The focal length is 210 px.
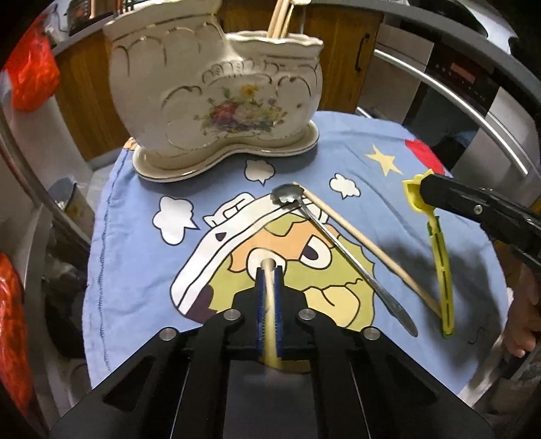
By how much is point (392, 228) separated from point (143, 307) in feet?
0.69

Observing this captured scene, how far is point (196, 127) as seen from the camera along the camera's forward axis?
5.12 inches

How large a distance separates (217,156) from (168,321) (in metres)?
0.13

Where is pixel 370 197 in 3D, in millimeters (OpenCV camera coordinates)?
(95, -25, 185)

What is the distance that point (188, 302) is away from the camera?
12.1 centimetres

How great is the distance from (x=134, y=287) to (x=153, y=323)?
0.03 meters

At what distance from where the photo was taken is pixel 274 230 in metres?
0.16

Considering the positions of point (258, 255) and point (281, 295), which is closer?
point (281, 295)

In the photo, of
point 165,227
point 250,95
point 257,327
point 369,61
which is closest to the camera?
point 257,327

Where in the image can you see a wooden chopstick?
(269, 304)

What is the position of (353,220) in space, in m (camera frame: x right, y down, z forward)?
(0.070, -0.003, 0.168)

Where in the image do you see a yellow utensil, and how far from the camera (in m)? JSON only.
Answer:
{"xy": [439, 256], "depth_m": 0.105}

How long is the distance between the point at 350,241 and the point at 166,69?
0.579ft

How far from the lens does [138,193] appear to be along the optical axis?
0.16 meters

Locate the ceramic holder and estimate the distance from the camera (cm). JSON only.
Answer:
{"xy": [216, 88], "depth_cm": 11.3}

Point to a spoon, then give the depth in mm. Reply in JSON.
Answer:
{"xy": [338, 243], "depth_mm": 150}

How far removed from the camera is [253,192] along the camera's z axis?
176 millimetres

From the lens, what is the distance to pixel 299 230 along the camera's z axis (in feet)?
0.52

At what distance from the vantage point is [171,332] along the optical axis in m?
0.07

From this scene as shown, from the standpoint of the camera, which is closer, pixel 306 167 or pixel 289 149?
pixel 289 149

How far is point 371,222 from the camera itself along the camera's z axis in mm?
169
